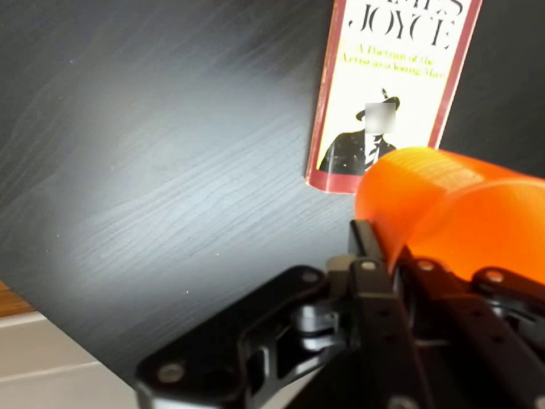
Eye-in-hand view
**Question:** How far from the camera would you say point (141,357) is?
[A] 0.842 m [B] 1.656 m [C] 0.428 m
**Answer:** [C]

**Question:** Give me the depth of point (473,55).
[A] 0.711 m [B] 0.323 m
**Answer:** [B]

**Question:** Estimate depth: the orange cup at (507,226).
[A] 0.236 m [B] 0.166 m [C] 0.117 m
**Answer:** [B]

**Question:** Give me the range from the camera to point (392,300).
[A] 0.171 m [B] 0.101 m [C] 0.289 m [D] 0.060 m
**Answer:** [B]

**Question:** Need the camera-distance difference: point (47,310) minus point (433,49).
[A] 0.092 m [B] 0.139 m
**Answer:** [A]

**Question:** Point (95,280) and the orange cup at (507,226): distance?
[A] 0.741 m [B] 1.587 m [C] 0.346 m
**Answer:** [C]

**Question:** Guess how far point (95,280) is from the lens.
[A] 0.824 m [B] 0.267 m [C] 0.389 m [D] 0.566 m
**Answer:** [C]

